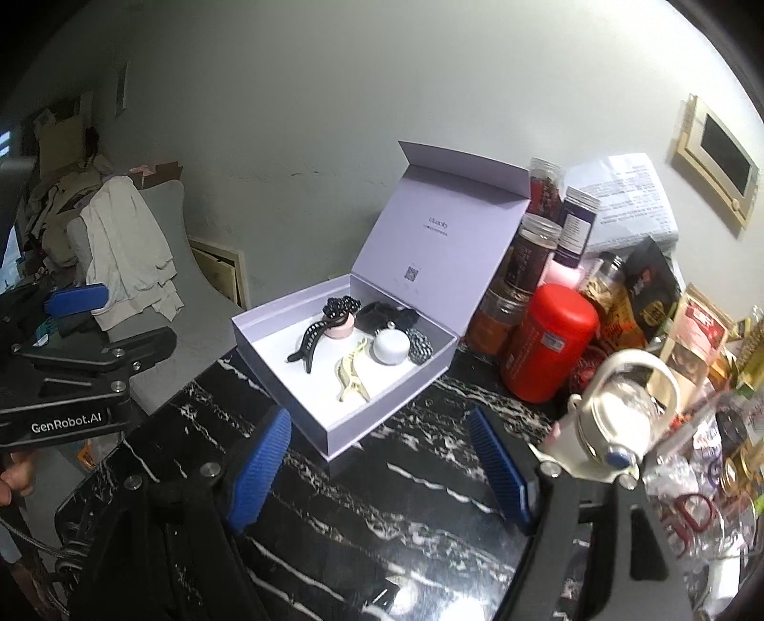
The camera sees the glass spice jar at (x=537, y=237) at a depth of 342 millimetres.
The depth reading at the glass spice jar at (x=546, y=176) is 374 millimetres.
